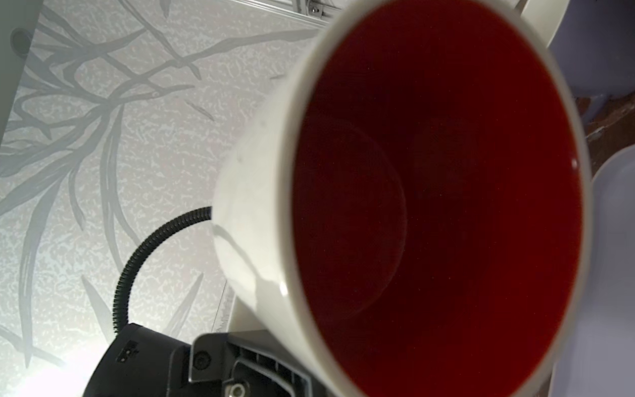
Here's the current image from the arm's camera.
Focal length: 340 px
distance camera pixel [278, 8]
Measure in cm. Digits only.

79.7

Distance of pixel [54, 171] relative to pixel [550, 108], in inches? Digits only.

37.0

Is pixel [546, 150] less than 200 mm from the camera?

Yes.

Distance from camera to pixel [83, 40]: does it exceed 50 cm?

Yes.

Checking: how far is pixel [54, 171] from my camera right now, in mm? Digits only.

793

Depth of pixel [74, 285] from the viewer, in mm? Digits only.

764

